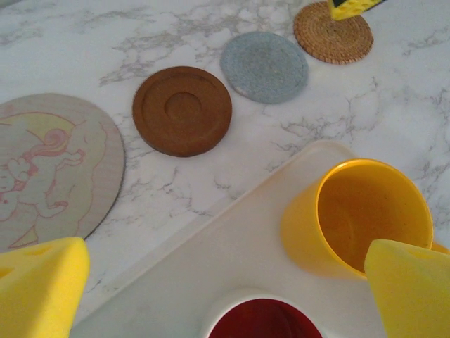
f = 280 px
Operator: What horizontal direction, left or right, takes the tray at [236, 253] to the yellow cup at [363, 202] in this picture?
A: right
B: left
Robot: A
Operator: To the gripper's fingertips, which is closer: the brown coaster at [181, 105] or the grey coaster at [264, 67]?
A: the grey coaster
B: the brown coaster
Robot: B
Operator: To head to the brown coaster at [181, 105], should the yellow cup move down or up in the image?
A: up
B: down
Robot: A
